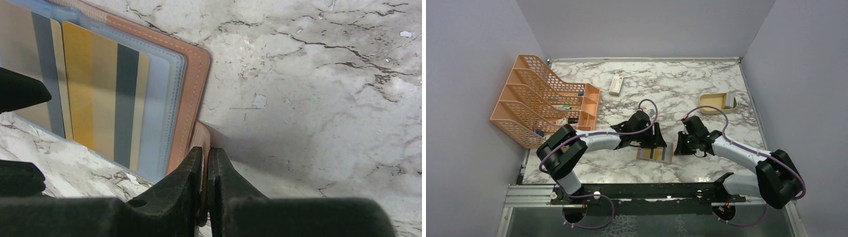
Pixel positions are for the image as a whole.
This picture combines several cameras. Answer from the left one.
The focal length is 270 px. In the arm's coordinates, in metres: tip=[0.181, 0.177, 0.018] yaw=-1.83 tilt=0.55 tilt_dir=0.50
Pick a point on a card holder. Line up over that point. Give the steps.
Card holder: pixel (196, 87)
Spot straight below the gripper: (209, 149)
Offset right in the image ≈ -0.007 m
Offset up in the image ≈ 0.035 m
Image right, in the arm's axes = (cos(yaw), sin(yaw)) = (cos(-1.83), sin(-1.83)) = (-0.256, -0.967)
Image up, in the arm's axes = (-sin(yaw), cos(yaw)) = (0.967, -0.256)
Move = offset right * image right + offset up * image up = -0.007 * (-0.256, -0.967) + 0.035 * (0.967, -0.256) = (0.036, -0.002) m
Target = tip + move = (0.181, 0.177) + (0.036, -0.002) = (0.217, 0.175) m
Distance to move = sqrt(0.036^2 + (-0.002)^2) = 0.036 m
Lined up already (within 0.02 m)? 0.036 >= 0.02, so no
